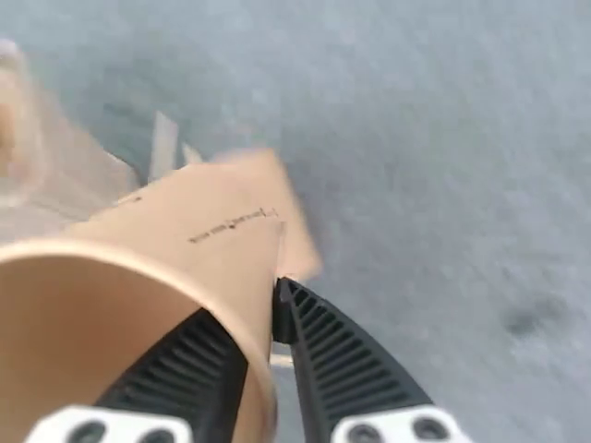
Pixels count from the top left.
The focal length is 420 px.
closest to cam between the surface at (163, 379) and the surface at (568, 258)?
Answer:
surface at (163, 379)
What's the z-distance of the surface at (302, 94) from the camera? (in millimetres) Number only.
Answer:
351
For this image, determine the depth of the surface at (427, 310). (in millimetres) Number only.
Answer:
334
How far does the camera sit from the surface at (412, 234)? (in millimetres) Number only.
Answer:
341
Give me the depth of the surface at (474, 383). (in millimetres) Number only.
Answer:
329
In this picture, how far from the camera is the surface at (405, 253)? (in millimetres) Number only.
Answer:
339
